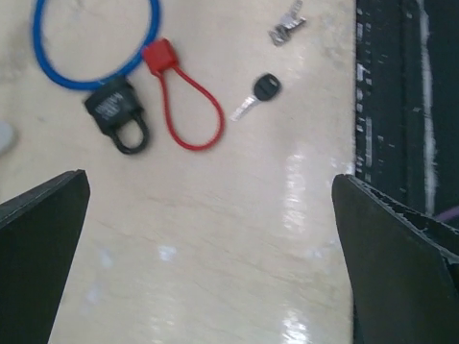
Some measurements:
In the camera view, does sliding the silver key @ [291, 21] toward the black padlock mean moving it right or left? Return JSON.
Answer: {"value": "left"}
Dragging the mouse pointer from the silver key @ [291, 21] to the black padlock in this image, which way would it move, right or left? Return JSON.
Answer: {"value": "left"}
